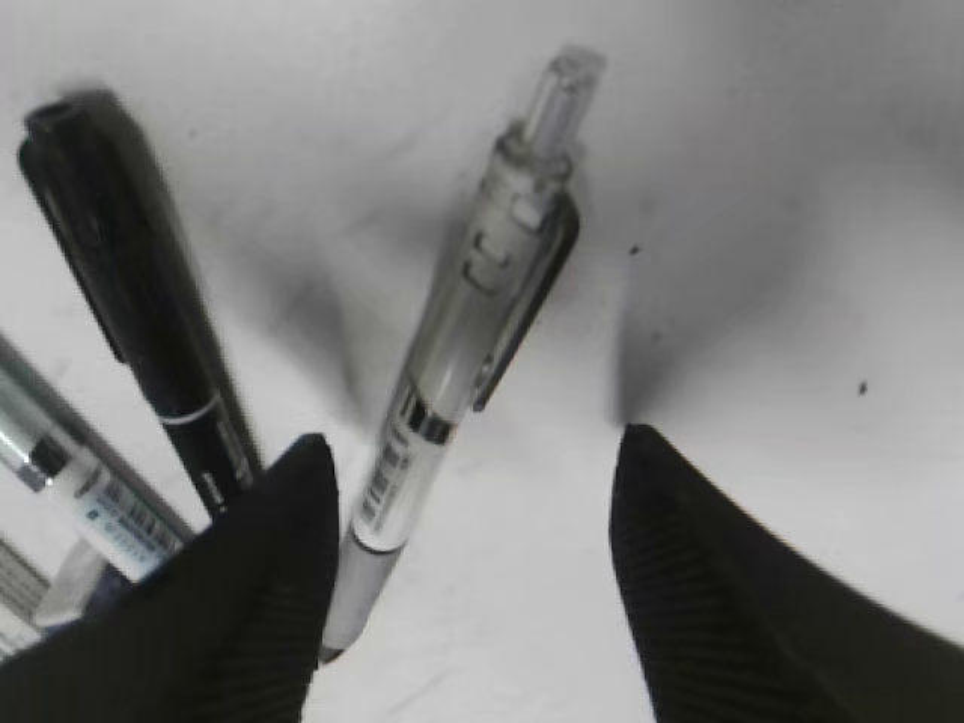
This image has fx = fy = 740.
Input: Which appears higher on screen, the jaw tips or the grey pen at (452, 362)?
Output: the grey pen at (452, 362)
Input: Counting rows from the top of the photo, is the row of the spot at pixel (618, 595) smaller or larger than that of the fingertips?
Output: larger
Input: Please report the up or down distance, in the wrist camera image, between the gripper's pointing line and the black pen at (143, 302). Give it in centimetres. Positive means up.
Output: 3.2
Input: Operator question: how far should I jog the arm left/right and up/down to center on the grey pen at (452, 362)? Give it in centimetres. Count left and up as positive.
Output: 0.4, 2.3
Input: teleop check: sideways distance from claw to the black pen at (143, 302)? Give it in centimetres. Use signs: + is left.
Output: 4.9
